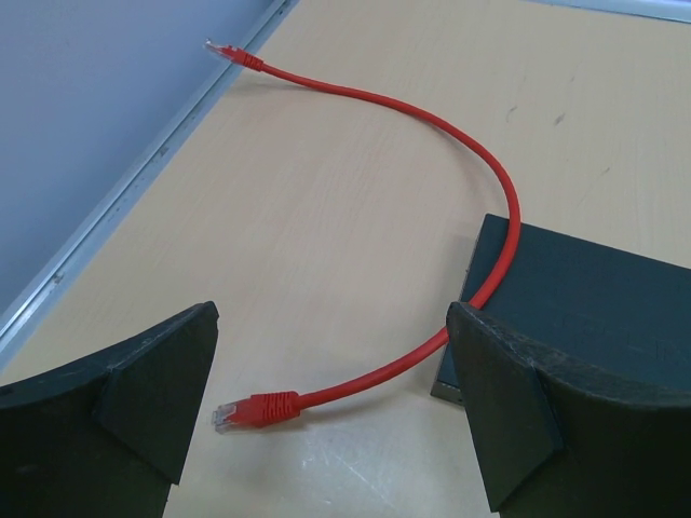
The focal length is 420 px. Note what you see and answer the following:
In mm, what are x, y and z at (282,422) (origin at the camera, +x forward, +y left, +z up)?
(201, 32, -75)

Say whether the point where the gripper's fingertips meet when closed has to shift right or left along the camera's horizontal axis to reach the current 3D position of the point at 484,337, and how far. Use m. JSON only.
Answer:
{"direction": "right", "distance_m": 0.042}

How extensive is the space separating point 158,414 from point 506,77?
0.341 metres

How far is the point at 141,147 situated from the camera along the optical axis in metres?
0.343

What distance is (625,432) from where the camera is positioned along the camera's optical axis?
57mm

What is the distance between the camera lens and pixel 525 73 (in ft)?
1.095

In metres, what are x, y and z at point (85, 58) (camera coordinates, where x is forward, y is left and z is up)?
(0.274, 0.173, 0.136)

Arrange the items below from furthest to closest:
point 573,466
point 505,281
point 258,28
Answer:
1. point 258,28
2. point 505,281
3. point 573,466

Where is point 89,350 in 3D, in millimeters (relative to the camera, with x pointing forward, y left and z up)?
(225, 140, -46)

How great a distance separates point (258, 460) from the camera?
7.54 inches

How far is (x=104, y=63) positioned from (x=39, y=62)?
0.046 m

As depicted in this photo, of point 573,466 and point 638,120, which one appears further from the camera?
point 638,120

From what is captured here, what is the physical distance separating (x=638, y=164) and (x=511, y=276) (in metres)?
0.146

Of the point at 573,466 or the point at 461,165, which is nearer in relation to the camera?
the point at 573,466

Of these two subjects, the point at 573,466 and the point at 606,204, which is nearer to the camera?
the point at 573,466

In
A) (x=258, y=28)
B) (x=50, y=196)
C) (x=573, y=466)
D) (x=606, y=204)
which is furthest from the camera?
(x=258, y=28)

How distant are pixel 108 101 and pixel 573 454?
0.346 meters

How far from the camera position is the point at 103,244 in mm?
263

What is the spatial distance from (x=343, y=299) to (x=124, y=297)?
0.416 ft

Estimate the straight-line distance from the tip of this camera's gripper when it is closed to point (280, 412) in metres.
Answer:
0.070

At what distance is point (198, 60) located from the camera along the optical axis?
0.375 meters

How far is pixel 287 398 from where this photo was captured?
7.57 inches

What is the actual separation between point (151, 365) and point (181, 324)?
2.1 centimetres

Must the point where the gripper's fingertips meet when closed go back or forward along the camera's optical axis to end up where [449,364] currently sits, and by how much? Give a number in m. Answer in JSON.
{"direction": "forward", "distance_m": 0.043}

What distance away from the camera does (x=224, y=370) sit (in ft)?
0.708

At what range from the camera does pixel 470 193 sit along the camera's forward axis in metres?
0.270

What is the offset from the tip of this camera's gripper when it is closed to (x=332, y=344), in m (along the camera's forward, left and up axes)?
(0.071, 0.003, -0.025)
